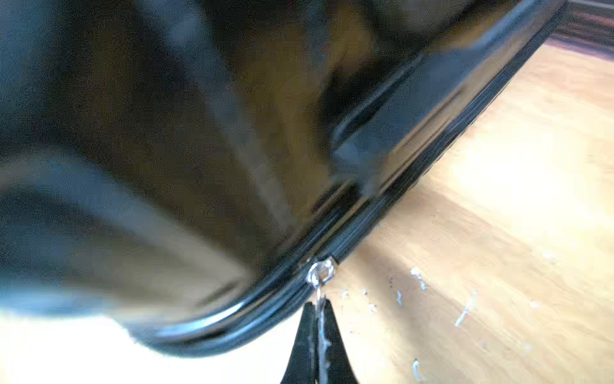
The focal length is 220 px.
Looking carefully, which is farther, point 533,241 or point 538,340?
point 533,241

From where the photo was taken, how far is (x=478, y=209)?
20.4cm

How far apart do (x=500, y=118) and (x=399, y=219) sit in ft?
0.60

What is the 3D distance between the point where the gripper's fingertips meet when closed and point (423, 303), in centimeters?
12.4

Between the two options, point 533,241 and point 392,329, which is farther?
point 533,241

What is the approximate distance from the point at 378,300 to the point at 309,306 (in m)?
0.11

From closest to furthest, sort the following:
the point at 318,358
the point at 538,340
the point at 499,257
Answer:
the point at 318,358, the point at 538,340, the point at 499,257

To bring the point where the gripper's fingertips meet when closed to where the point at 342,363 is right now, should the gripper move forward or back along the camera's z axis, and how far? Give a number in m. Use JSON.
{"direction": "back", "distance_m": 0.030}

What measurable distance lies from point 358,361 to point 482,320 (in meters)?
0.10

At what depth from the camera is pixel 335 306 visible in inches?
6.92

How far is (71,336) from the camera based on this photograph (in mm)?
183

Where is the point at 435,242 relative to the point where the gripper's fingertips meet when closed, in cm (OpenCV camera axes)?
(11.5, -0.8, 9.8)

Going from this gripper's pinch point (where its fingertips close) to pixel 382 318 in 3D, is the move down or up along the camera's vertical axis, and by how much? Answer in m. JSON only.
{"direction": "down", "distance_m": 0.043}

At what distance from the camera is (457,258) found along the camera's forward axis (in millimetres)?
185

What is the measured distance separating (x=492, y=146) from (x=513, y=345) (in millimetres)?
181

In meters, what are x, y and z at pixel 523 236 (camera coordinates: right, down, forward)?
(0.190, 0.037, 0.188)

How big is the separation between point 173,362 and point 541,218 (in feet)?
1.09

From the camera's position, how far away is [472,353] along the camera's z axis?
0.15m

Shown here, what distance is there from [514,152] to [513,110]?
0.07 m

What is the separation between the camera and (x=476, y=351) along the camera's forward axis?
0.15 meters

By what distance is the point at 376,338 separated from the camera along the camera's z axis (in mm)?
163

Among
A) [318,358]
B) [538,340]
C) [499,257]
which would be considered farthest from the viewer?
[499,257]

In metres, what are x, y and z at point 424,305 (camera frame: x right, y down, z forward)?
(0.093, 0.084, 0.170)

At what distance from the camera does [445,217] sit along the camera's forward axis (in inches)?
8.00

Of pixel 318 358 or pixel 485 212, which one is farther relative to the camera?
pixel 485 212

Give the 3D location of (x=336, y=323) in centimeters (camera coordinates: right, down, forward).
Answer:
(1.1, 4.6, 8.1)

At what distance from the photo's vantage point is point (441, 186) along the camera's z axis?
0.22 meters
